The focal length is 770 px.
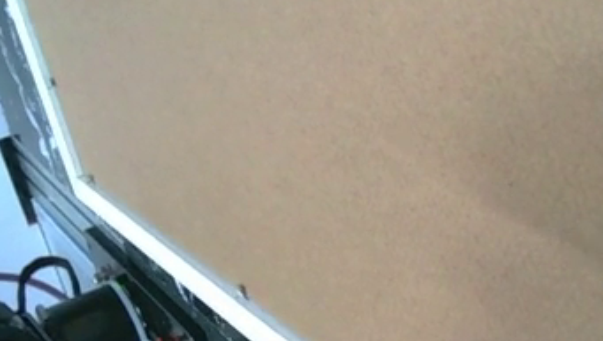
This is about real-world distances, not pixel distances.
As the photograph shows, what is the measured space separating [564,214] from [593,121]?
0.93 inches

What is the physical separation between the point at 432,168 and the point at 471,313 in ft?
0.134

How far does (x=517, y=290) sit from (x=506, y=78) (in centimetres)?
5.3

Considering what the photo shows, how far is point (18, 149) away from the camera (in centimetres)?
79.8

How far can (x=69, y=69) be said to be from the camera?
447mm

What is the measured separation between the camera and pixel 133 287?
583mm

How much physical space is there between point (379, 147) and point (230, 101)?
0.288ft

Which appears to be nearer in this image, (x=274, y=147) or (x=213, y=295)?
(x=274, y=147)

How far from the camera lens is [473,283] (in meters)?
0.196

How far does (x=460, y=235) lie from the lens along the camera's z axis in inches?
7.67

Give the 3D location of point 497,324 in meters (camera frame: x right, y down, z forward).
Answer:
(0.051, 0.040, 0.192)

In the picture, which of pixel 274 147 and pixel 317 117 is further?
pixel 274 147

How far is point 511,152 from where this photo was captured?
169 millimetres

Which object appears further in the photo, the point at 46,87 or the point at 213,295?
the point at 46,87

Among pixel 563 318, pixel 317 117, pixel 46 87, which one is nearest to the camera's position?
pixel 563 318

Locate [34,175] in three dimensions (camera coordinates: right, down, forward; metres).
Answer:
(-0.244, 0.009, 0.783)

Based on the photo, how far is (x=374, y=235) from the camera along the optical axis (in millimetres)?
232

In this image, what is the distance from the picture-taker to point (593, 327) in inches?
6.36

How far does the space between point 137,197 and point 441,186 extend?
0.867 ft

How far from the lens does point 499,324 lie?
0.192 m

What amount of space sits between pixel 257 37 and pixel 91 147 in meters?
0.239

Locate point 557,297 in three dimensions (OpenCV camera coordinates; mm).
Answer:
(59, 29, 169)

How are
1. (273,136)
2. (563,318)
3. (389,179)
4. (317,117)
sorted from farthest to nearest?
(273,136), (317,117), (389,179), (563,318)
